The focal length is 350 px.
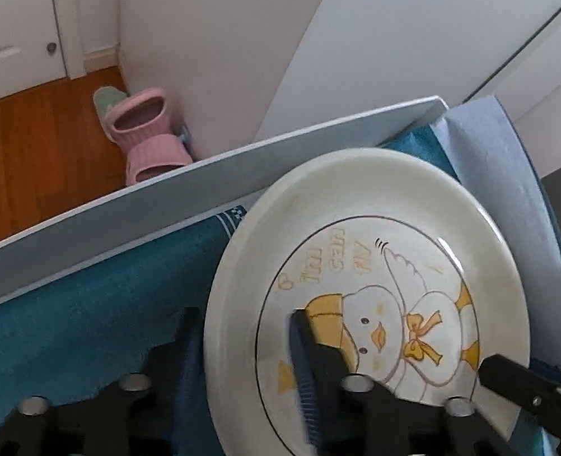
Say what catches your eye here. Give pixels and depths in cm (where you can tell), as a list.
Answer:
- desk [135, 213]
- plate [365, 247]: 15.9 cm

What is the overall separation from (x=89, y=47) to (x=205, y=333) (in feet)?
3.903

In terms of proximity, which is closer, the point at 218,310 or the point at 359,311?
the point at 218,310

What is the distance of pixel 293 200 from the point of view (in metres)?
0.139

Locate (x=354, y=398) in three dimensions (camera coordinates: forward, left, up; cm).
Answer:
(7.3, -1.8, -4.0)

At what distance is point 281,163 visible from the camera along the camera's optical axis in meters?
0.152

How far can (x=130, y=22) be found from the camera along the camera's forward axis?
2.350ft

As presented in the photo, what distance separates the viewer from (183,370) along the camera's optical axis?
0.270 feet

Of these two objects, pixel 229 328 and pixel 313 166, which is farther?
pixel 313 166

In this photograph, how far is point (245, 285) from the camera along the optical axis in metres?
0.125

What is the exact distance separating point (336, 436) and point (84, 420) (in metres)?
0.059

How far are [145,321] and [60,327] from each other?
37 millimetres

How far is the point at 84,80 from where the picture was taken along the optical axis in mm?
943

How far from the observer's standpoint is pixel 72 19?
0.757 meters

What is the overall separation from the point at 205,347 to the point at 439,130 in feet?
0.594

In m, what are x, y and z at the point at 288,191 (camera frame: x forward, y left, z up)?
(0.136, -0.003, 0.015)

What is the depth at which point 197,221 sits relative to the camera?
15.0 centimetres

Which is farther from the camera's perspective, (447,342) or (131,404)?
(447,342)
